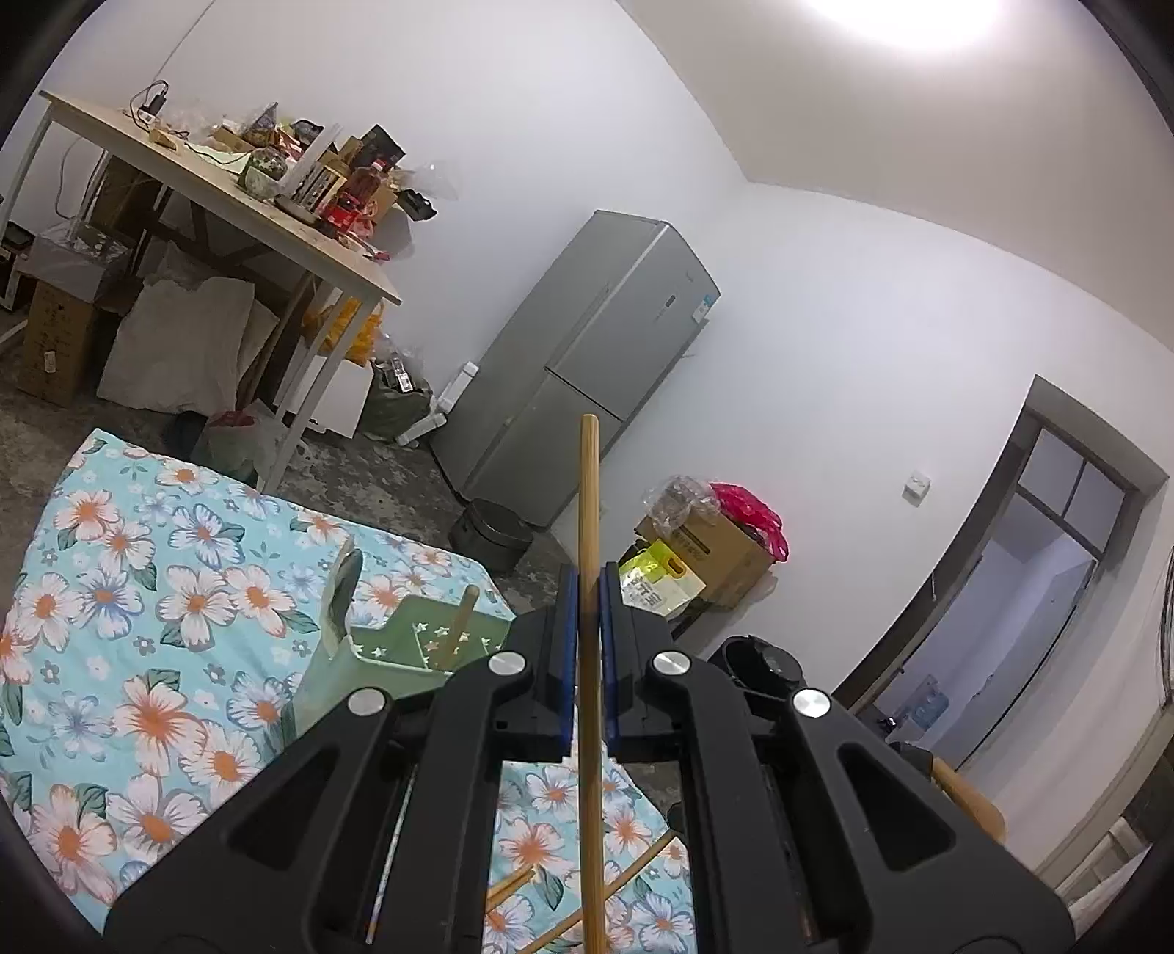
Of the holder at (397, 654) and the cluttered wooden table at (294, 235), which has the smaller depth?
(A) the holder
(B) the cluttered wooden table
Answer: (A) the holder
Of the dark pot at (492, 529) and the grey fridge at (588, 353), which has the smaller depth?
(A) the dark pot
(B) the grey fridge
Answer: (A) the dark pot
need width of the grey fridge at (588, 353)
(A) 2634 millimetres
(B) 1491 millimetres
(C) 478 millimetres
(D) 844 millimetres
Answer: (D) 844 millimetres
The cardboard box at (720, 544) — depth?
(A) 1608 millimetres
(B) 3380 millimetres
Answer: (A) 1608 millimetres
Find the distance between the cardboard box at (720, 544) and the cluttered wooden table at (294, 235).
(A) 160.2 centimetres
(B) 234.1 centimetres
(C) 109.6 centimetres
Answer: (A) 160.2 centimetres
